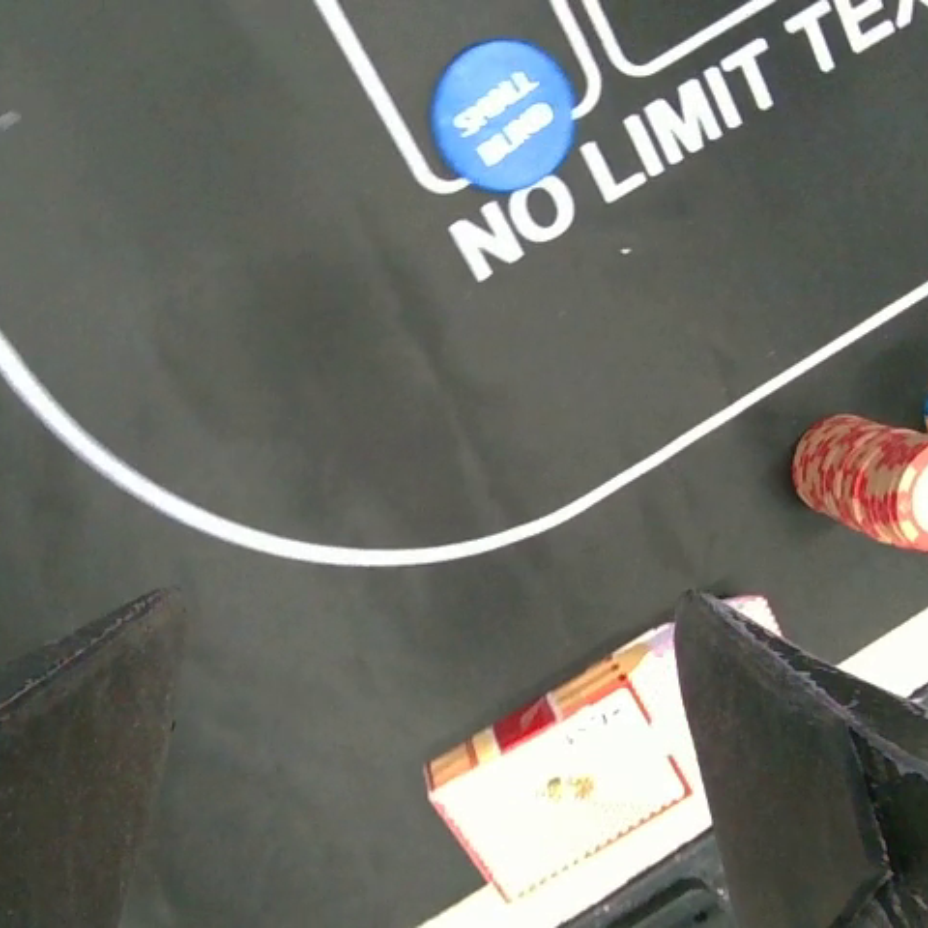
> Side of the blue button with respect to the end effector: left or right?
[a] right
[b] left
a
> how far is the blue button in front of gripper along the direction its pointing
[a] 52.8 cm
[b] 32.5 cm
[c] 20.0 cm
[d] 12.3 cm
c
